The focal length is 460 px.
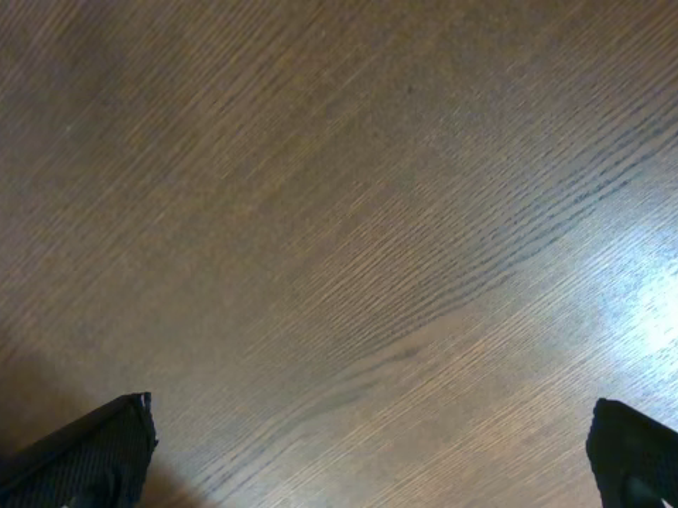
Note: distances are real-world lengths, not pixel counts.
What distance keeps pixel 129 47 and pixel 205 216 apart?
0.333 feet

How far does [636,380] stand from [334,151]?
23.2 cm

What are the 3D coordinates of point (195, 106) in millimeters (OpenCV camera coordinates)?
(-81, -84, 264)

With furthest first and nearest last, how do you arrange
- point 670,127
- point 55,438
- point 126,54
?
1. point 126,54
2. point 670,127
3. point 55,438

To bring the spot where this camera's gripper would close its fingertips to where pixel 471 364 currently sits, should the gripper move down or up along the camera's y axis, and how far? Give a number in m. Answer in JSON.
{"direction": "down", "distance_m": 0.035}

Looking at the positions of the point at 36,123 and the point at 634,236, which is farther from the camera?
the point at 36,123

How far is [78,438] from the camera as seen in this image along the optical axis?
0.248ft

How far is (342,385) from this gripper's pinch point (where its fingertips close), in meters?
0.21

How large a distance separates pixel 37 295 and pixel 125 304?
5.9cm

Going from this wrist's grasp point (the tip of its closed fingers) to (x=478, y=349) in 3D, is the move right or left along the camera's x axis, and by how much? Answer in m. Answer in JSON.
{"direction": "right", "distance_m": 0.081}

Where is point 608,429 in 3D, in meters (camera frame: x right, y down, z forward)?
(0.052, 0.034, 0.085)

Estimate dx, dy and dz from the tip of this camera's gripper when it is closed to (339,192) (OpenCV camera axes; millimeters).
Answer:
(-5, -70, 172)

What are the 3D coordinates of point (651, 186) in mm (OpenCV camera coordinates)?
(175, -38, 244)

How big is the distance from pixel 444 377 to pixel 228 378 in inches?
5.55

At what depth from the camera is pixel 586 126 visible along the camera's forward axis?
240mm

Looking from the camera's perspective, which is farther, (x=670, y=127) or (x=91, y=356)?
(x=91, y=356)

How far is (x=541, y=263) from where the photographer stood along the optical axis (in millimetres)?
262

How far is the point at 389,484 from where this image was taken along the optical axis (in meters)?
0.31

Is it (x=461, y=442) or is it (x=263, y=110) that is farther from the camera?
(x=461, y=442)

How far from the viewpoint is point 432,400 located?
0.29m

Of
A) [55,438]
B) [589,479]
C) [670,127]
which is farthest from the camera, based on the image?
[589,479]

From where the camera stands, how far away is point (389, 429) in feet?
0.99

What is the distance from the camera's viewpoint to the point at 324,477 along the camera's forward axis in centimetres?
31.7

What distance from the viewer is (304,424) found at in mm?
309

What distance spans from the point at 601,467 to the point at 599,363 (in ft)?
0.71

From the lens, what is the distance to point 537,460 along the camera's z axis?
0.29 m

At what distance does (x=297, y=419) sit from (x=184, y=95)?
0.21m
